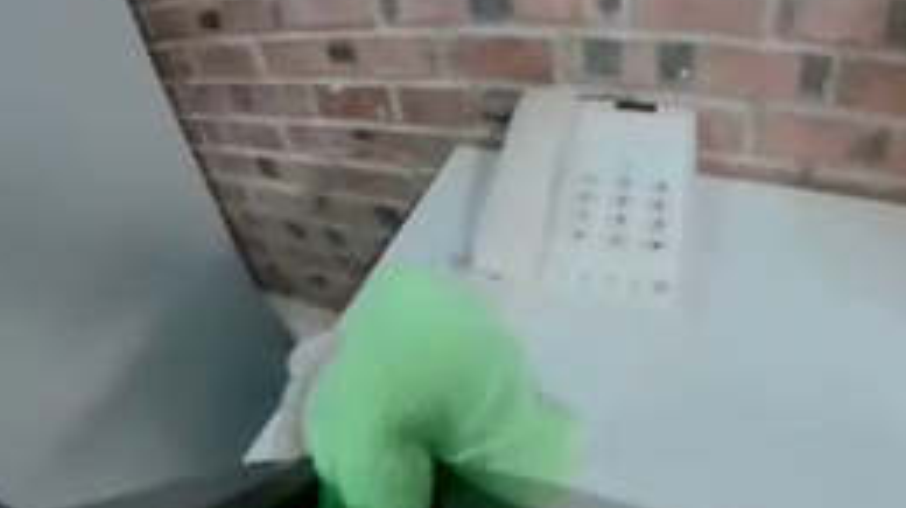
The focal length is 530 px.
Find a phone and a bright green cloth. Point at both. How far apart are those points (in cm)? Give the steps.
Phone: at (589, 197), depth: about 40.7 cm
Bright green cloth: at (425, 387), depth: about 9.7 cm
Offset across the image: about 16.3 cm
Depth offset = 40.7 - 9.7 = 31.0 cm
Straight-line distance = sqrt(offset across the image^2 + depth offset^2) = sqrt(16.3^2 + 31.0^2) = 35.0 cm
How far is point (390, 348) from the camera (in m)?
0.099
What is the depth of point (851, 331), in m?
0.322
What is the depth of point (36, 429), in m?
0.531
